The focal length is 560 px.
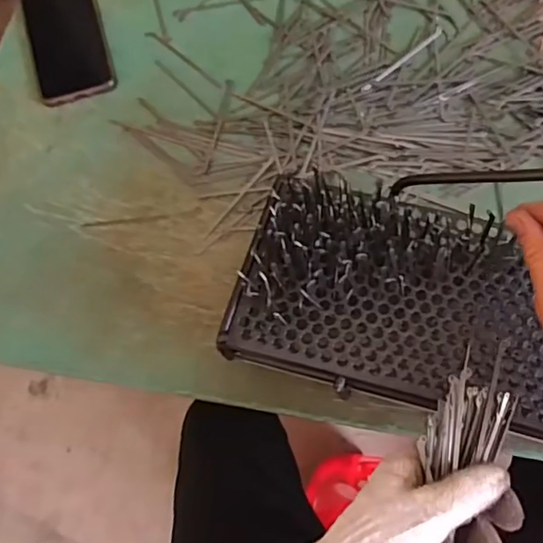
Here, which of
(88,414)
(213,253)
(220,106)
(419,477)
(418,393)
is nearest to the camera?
(419,477)

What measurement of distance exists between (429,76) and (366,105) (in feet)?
0.245

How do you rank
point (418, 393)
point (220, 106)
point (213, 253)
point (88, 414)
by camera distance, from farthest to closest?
point (88, 414) > point (220, 106) > point (213, 253) > point (418, 393)

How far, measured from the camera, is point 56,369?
1.718 feet

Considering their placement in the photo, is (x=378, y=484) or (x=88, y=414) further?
(x=88, y=414)

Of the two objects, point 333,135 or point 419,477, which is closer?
point 419,477

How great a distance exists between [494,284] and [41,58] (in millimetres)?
516

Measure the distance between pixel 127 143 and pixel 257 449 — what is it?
0.375m

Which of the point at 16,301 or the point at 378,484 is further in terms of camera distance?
the point at 16,301

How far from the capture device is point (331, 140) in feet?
1.781

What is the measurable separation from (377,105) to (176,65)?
218 mm

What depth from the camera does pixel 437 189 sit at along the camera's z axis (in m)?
0.520

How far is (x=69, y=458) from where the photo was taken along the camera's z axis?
1.142 metres

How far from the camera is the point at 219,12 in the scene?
2.058ft

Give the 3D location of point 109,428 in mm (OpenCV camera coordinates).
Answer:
(-302, 303, 1142)

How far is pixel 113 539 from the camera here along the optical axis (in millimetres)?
1054

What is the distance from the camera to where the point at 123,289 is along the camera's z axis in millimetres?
529

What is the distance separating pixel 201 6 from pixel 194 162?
0.195 meters

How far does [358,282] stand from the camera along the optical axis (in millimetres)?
402

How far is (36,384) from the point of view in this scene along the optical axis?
3.899 ft

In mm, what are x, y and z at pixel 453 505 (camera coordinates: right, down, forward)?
(104, 133, 303)

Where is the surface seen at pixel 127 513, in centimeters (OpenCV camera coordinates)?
(-25.3, 44.0, 106.7)

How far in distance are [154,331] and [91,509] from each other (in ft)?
2.430
